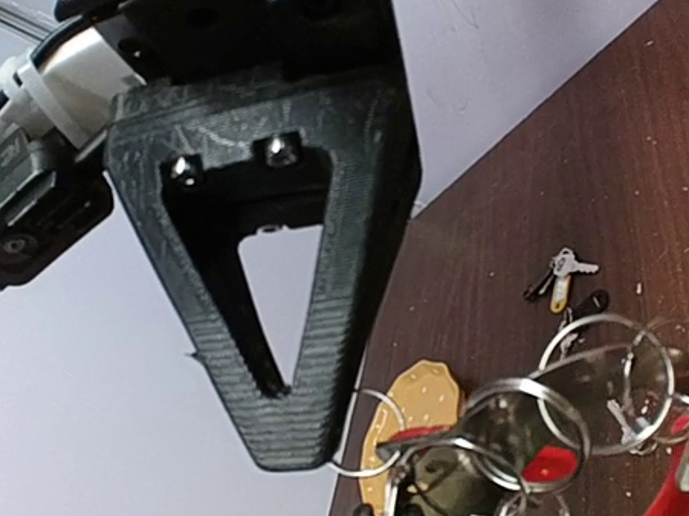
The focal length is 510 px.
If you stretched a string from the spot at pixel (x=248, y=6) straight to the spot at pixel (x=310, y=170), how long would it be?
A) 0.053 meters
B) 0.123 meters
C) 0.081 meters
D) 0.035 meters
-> D) 0.035 meters
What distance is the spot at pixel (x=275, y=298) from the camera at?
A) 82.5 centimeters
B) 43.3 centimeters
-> A) 82.5 centimeters
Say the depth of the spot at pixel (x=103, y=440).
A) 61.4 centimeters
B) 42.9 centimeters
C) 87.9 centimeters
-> A) 61.4 centimeters
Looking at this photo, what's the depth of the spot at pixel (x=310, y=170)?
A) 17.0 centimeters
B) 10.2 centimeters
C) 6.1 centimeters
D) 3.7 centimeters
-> B) 10.2 centimeters
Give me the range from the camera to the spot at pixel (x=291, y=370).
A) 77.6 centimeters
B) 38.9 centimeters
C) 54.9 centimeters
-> A) 77.6 centimeters
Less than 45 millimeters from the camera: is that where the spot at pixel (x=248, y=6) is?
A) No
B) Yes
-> A) No
